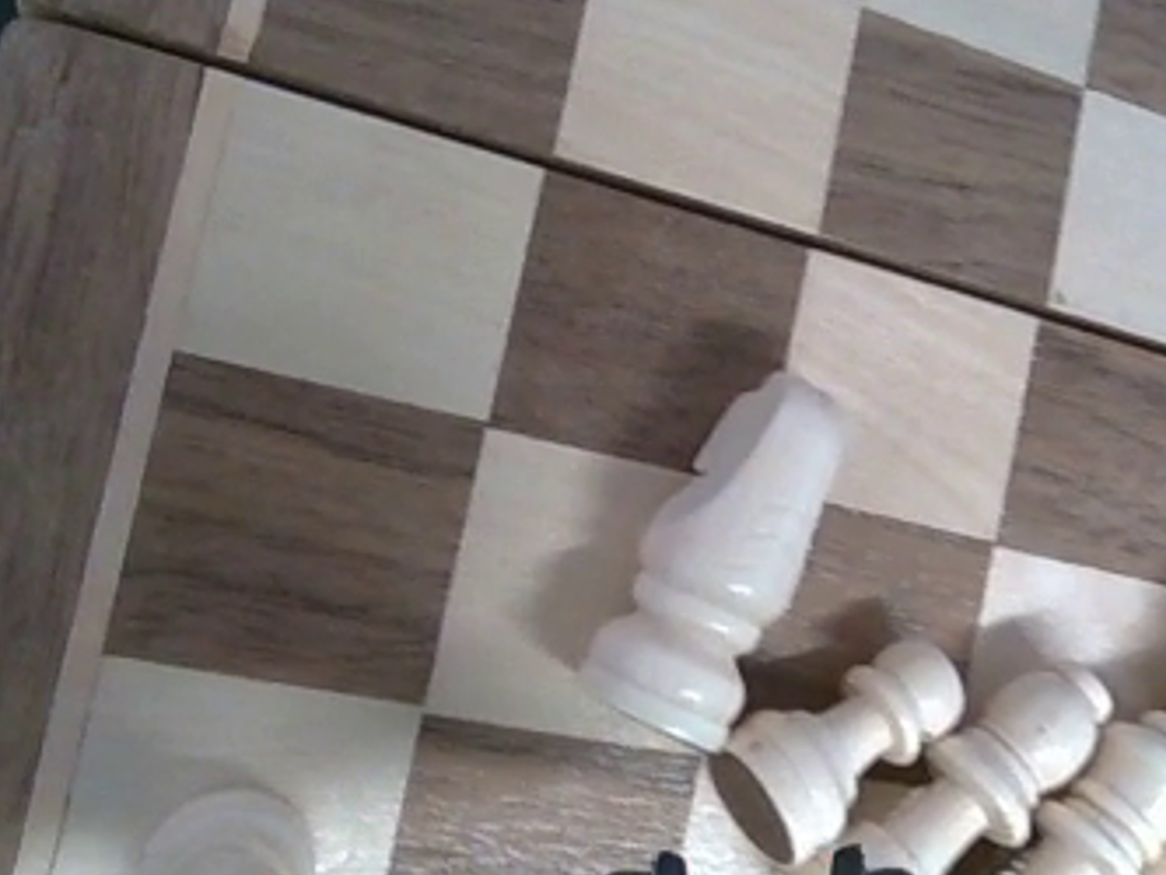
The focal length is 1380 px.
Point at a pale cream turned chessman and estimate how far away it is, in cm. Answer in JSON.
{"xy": [786, 775], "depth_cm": 13.9}
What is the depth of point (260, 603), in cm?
13.4
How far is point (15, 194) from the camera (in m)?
0.126
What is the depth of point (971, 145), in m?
0.161
